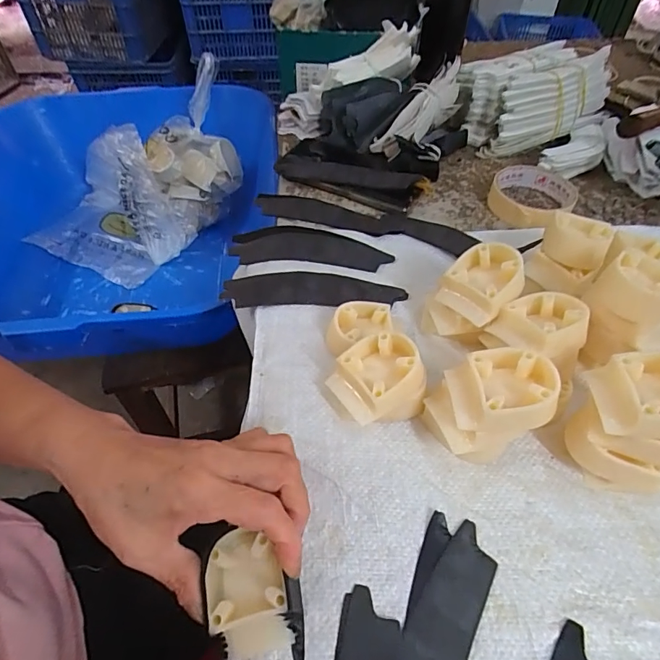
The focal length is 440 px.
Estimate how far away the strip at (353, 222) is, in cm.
44.6
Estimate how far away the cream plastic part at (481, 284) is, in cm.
34.3
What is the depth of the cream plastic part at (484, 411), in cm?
28.3
